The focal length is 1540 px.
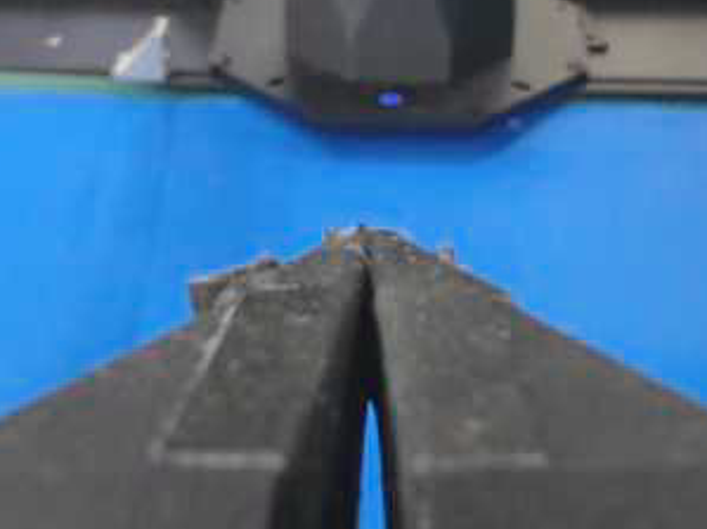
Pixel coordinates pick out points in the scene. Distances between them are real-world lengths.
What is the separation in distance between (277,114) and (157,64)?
80 millimetres

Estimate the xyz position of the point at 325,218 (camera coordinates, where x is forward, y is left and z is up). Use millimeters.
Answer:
(714, 13, 21)

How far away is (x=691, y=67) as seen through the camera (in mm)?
856

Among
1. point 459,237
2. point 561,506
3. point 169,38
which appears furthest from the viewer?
point 169,38

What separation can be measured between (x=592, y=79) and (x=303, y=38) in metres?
0.157

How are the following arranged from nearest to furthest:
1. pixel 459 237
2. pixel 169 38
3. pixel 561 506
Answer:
pixel 561 506, pixel 459 237, pixel 169 38

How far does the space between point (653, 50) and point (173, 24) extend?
276mm

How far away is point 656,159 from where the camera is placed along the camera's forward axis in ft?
2.513

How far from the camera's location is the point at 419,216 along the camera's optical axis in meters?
0.718

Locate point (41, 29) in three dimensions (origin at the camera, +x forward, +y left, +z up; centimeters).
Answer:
(87.8, 17.8, 13.4)

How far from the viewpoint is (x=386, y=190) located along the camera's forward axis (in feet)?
2.415

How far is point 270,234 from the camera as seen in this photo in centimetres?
70.2

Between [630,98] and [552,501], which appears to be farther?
[630,98]

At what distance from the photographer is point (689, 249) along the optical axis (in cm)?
70.0

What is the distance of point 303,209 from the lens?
72.0 centimetres

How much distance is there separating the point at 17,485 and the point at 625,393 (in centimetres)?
3.6

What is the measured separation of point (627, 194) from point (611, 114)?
8.3 cm

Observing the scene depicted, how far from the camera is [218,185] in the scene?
2.417ft

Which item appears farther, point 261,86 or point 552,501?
point 261,86

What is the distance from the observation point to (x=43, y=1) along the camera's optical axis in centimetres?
90.9

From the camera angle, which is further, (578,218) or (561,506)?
(578,218)

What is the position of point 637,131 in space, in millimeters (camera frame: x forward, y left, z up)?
(791, -147, 69)

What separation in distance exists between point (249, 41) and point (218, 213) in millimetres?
153
